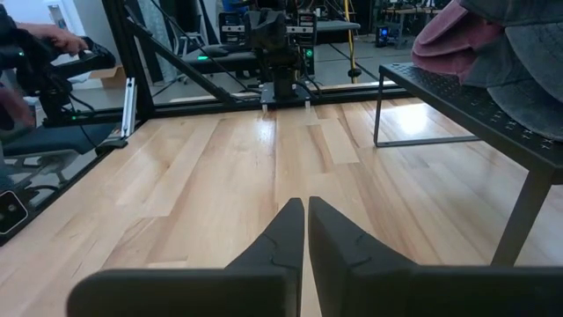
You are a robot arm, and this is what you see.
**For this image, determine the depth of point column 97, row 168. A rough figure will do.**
51 centimetres

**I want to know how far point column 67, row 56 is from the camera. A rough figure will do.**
73 centimetres

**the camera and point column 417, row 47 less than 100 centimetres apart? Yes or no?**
yes

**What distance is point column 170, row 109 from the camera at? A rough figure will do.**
74 centimetres

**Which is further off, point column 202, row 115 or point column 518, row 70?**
point column 202, row 115

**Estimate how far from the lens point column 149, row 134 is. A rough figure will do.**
64 centimetres

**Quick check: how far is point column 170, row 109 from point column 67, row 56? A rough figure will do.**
30 centimetres

